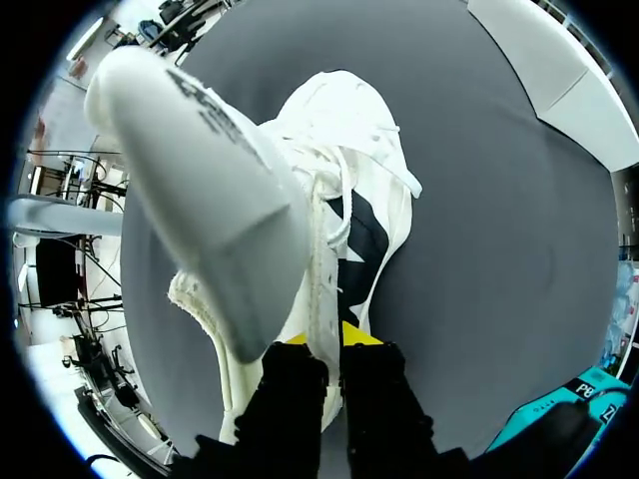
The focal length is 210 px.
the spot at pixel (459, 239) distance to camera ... 15.9 cm
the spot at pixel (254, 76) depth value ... 20.1 cm
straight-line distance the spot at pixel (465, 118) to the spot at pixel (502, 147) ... 5.1 cm
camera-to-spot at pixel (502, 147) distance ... 15.1 cm
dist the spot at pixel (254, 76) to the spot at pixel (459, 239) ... 31.8 cm
